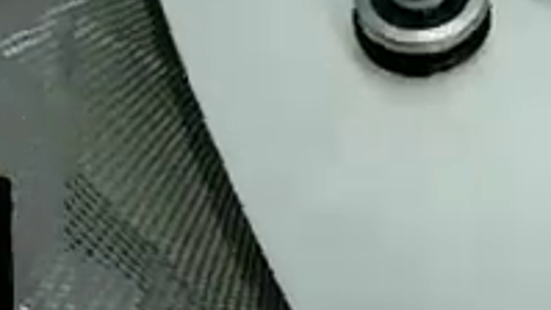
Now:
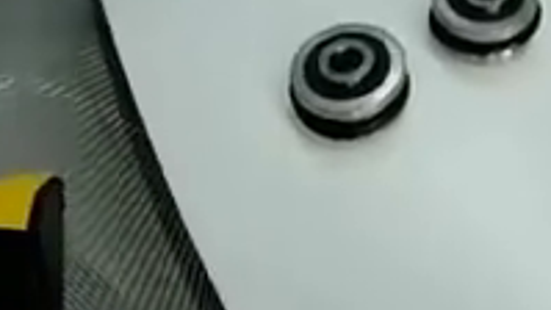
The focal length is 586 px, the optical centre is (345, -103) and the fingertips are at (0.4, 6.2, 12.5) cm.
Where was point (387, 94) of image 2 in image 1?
[466, 24]
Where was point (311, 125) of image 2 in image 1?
[377, 58]
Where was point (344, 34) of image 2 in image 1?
out of view
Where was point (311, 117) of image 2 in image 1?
[377, 48]
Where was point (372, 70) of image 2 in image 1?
out of view
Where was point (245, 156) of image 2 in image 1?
[300, 91]
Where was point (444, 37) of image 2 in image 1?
out of view
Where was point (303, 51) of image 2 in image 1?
out of view
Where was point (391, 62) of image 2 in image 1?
out of view
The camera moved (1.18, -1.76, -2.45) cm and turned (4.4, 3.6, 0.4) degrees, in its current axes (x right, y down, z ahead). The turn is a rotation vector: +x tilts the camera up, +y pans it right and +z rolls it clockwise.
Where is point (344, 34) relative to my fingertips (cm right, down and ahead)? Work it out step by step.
In image 1: out of view, so can't triangulate
Estimated depth ≈ 21.9 cm
Right of the camera = (x − centre x) × depth / focal length = (344 − 345) × 21.9 / 586 = 0.0 cm
Down from the camera = (y − centre y) × depth / focal length = (34 − (-103)) × 21.9 / 586 = 5.1 cm
From the fingertips = (right, down, depth) − fingertips = (0.0, 5.1, 21.9) − (0.4, 6.2, 12.5) = (-0.4, -1.1, 9.4) cm
Between the fingers? no
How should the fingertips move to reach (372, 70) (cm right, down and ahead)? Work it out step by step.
In image 1: out of view, so can't triangulate
Estimated depth ≈ 20.2 cm
Right of the camera ≈ 1.0 cm
Down from the camera ≈ 6.2 cm
From the fingertips = (right, down, depth) − fingertips = (1.0, 6.2, 20.2) − (0.4, 6.2, 12.5) = (0.6, 0.0, 7.7) cm
Between the fingers? no
